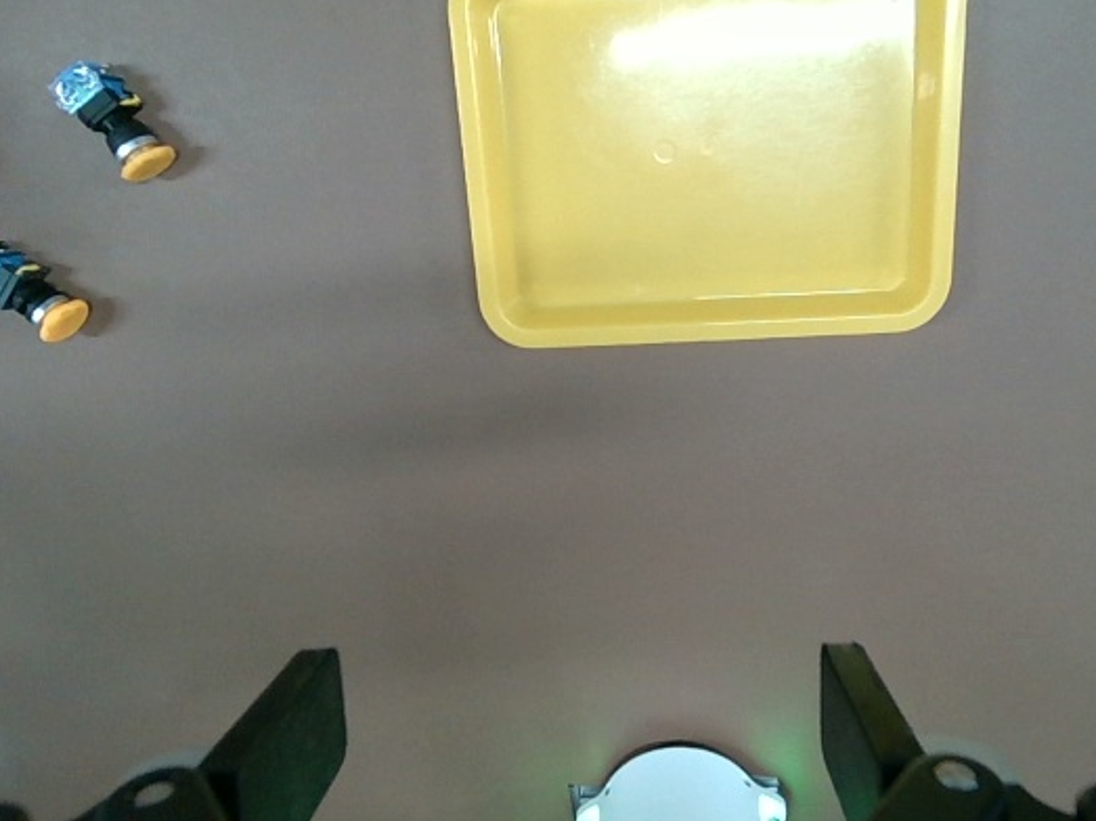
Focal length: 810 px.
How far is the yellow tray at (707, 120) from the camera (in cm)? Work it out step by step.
True size: about 33.5 cm
Opposite edges: (464, 153), (957, 124)
Size in pixels = sqrt((957 - 464)^2 + (153 - 124)^2) = 494 px
Depth = focal length * true size / size in pixels = 810 * 33.5 / 494 = 54.9 cm
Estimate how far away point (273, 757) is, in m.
0.120
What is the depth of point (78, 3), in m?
0.553
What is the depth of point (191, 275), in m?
0.605
